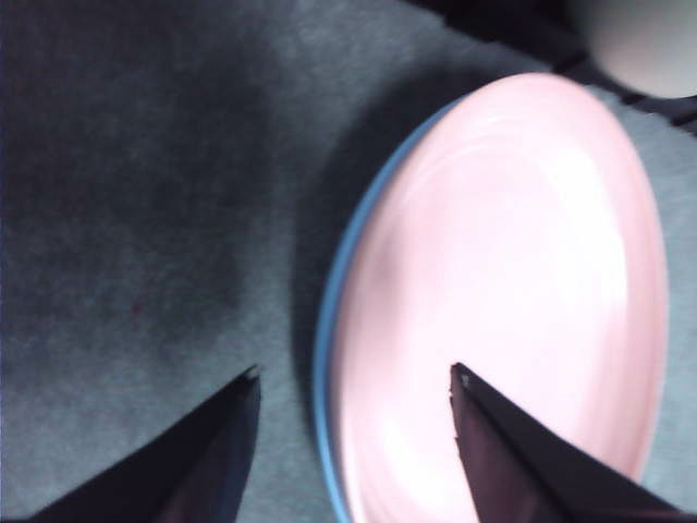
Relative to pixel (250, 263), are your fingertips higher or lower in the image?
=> lower
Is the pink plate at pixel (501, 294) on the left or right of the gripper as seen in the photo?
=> right
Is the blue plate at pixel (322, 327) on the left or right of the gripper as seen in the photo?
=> left
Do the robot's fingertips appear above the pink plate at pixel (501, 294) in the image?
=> no
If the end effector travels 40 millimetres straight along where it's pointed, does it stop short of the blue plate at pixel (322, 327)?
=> no
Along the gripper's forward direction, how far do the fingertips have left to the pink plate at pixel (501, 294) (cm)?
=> 8.7
